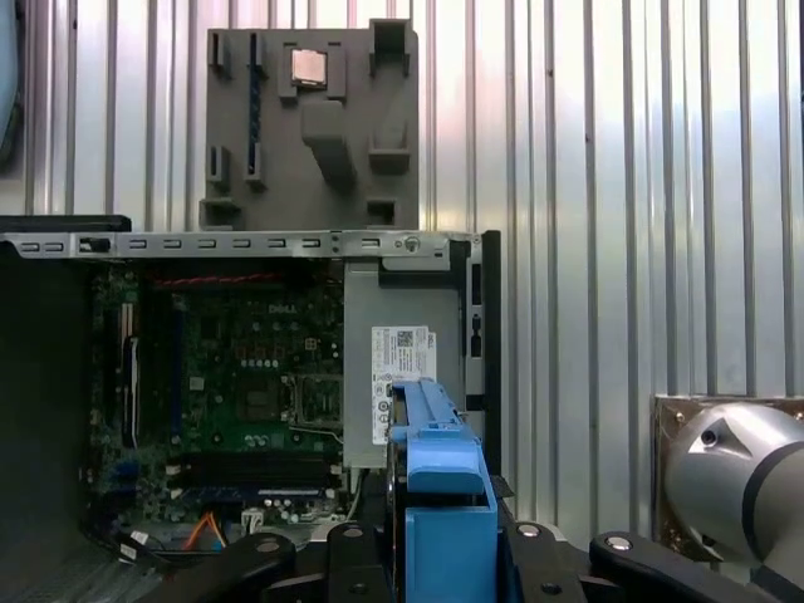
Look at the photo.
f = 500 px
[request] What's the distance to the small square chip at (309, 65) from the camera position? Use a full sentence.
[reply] The small square chip at (309, 65) lies at roughly 47.9 cm from the camera.
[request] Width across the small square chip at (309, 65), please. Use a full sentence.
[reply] The width of the small square chip at (309, 65) is 3.2 cm.
